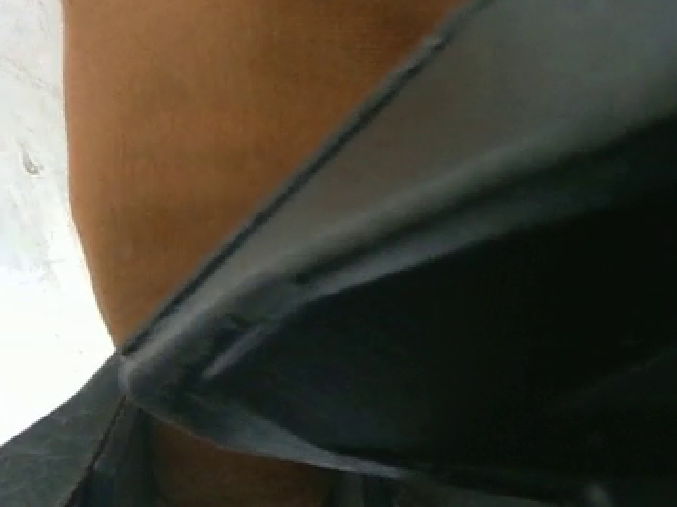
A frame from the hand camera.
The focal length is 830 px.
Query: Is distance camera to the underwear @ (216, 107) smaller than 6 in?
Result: Yes
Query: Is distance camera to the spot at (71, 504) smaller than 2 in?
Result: No
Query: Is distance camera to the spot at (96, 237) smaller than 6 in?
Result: Yes
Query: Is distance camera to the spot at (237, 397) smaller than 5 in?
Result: Yes
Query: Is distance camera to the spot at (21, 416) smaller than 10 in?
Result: Yes
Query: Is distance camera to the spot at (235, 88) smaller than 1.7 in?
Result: No
